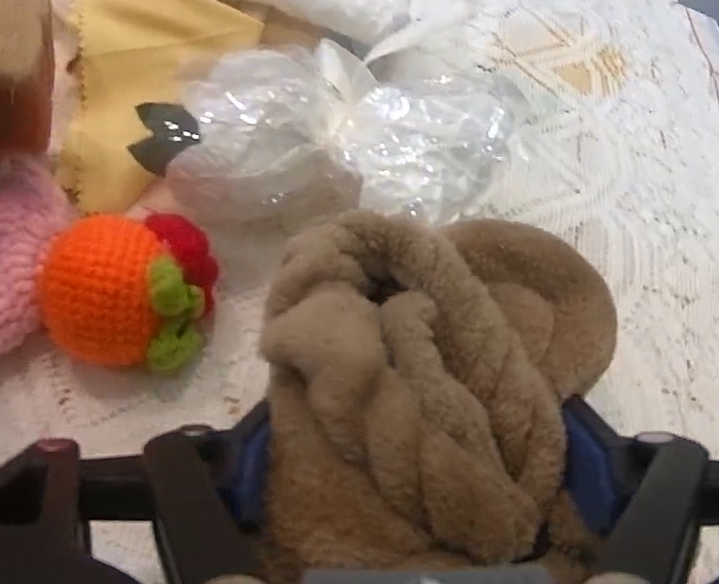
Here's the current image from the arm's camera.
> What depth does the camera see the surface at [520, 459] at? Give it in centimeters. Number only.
10.5
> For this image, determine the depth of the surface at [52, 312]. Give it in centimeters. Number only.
16.4
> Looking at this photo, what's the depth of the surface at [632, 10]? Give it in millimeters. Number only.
430
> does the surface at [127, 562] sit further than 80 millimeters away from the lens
yes
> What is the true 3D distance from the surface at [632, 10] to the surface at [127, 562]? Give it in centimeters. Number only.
47.8
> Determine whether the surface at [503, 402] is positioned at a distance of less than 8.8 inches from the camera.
yes
